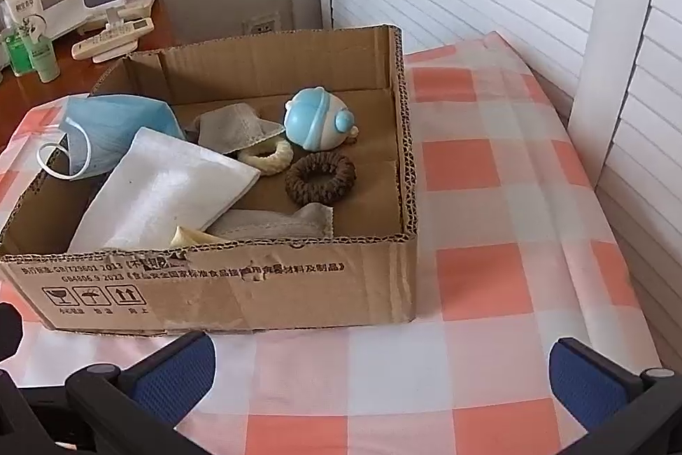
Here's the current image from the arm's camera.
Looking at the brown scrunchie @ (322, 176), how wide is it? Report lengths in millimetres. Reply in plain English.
The physical width of the brown scrunchie @ (322, 176) comes out to 48 millimetres.

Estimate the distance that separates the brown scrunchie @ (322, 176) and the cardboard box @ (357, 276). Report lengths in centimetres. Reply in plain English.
The brown scrunchie @ (322, 176) and the cardboard box @ (357, 276) are 12.2 centimetres apart.

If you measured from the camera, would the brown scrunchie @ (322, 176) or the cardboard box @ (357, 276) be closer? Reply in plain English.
The brown scrunchie @ (322, 176) and the cardboard box @ (357, 276) differ in depth, and the closer of them is the cardboard box.

